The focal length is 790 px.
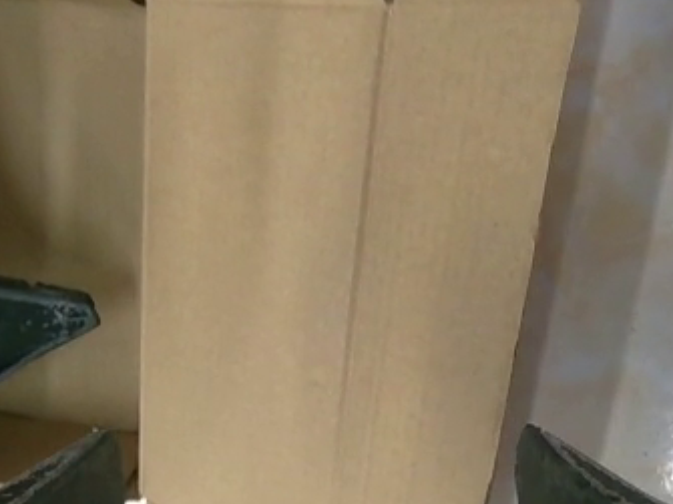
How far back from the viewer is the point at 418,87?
0.18m

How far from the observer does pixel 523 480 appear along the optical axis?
0.14 m

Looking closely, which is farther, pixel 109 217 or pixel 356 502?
pixel 109 217

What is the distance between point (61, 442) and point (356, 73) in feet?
0.67

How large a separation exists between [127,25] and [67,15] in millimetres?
23

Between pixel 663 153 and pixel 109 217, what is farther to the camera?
pixel 109 217

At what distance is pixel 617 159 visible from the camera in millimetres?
197

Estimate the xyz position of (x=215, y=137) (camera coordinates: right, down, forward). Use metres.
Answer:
(-0.035, -0.033, 0.232)

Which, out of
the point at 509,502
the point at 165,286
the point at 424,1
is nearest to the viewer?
the point at 424,1

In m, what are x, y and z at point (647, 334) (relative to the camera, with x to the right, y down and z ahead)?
(0.078, 0.021, 0.196)

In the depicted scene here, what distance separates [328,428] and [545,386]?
6.1 centimetres

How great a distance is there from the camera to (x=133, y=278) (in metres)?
0.30

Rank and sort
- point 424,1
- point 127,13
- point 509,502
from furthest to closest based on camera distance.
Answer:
1. point 127,13
2. point 509,502
3. point 424,1

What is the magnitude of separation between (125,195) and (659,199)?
7.39 inches

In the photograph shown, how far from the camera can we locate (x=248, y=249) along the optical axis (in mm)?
229

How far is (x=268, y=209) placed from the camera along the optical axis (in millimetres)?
222

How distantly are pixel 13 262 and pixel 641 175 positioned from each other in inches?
9.28

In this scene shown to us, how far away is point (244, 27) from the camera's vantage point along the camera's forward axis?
0.22 metres

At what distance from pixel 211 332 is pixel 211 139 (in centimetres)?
5.8

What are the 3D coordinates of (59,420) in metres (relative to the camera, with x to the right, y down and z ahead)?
(-0.116, 0.071, 0.325)

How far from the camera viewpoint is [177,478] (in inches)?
10.30

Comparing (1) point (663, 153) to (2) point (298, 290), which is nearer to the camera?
(1) point (663, 153)

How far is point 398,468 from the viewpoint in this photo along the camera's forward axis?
195mm
